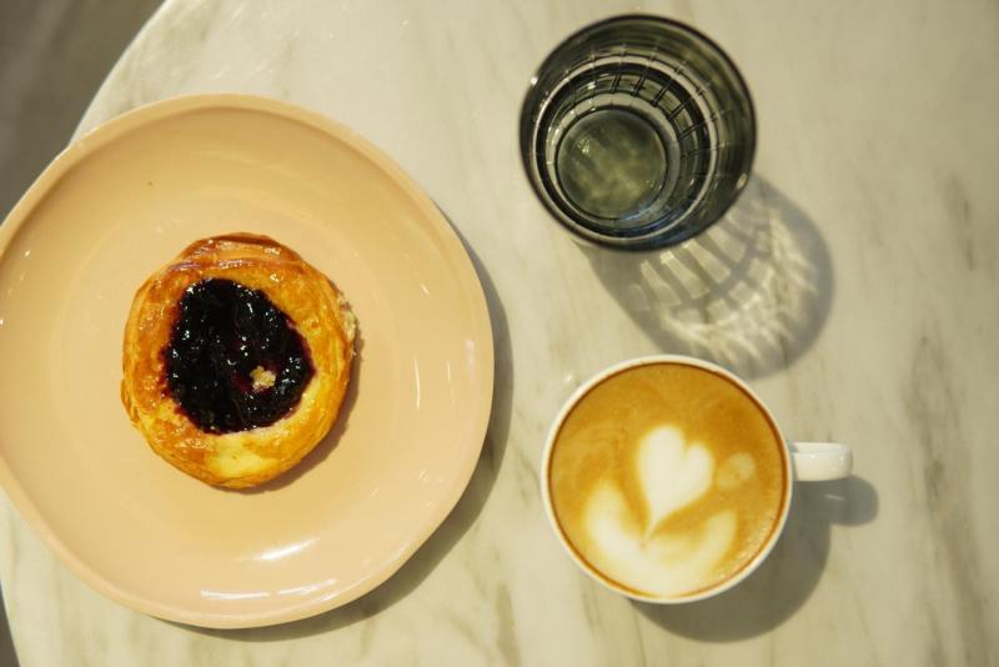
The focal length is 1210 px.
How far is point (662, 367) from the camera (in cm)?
44.4
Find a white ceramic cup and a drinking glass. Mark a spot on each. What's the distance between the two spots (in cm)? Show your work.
White ceramic cup: pixel (793, 470), depth ≈ 44.2 cm
Drinking glass: pixel (637, 133), depth ≈ 47.8 cm
Difference across the image ≈ 14.0 cm
Depth difference = 47.8 - 44.2 = 3.6 cm
Straight-line distance = √(difference across the image² + depth difference²) = √(14.0² + 3.6²) = 14.5 cm
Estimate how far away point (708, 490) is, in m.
0.45
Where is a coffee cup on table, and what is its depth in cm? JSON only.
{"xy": [673, 477], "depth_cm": 44.7}
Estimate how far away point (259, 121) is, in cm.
45.3
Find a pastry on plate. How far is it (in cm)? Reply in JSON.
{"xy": [236, 359], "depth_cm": 45.7}
